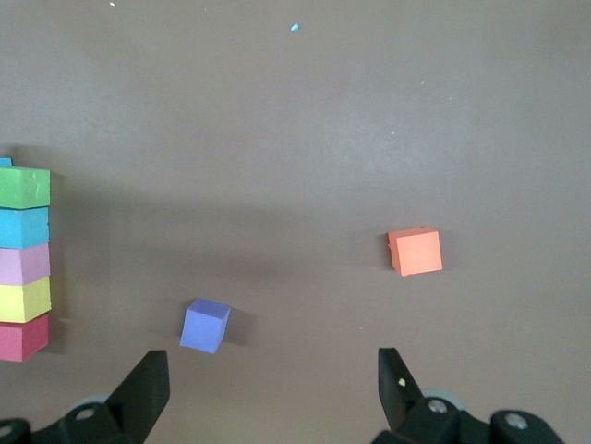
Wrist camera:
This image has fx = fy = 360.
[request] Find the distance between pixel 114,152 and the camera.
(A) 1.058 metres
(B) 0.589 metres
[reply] (B)
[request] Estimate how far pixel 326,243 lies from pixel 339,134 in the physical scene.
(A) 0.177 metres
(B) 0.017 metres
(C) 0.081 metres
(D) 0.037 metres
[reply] (A)
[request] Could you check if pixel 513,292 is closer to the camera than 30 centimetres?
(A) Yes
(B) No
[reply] (B)
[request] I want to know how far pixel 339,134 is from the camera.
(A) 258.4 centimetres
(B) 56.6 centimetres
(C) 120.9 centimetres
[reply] (B)
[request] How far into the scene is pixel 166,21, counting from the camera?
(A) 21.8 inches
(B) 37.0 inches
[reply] (A)
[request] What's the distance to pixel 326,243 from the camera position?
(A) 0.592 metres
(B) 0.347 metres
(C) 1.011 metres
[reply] (A)
